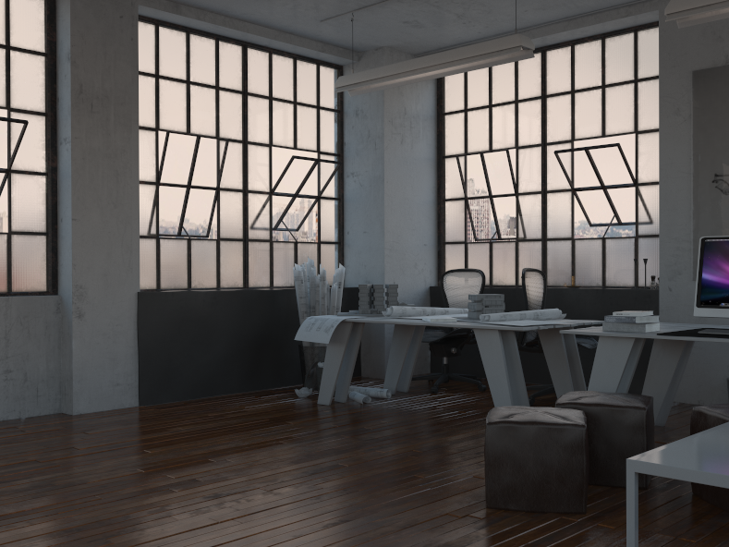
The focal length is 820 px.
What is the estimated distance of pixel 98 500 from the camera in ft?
12.5

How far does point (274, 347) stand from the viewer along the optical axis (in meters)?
7.45

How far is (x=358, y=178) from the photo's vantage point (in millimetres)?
8273

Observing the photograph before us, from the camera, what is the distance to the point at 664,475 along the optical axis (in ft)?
8.38

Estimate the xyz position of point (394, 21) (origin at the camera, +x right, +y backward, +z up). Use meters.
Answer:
(0.26, -7.24, 2.22)

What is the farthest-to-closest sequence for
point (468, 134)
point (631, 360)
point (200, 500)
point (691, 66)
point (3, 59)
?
point (468, 134) > point (691, 66) > point (3, 59) > point (631, 360) > point (200, 500)

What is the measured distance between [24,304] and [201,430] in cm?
170

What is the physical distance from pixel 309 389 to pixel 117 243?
1.97 m

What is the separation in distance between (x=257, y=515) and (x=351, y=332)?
303cm

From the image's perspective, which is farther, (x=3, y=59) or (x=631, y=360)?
(x=3, y=59)

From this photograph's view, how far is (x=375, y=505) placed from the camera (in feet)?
12.1

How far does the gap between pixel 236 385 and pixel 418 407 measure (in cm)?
173

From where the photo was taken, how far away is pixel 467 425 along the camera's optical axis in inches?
221

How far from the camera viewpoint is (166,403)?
21.7 ft

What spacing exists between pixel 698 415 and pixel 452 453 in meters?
1.46

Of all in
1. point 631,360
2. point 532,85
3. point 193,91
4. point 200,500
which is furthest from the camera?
point 532,85

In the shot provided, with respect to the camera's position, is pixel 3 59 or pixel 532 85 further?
pixel 532 85

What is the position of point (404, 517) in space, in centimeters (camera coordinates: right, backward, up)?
(17, -350, -105)

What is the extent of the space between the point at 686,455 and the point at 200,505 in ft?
6.96

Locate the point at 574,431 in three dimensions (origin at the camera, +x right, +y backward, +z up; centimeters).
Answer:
(91, -353, -68)

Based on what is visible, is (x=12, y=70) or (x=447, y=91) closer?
(x=12, y=70)

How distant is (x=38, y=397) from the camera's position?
19.9ft

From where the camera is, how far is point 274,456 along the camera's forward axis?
184 inches
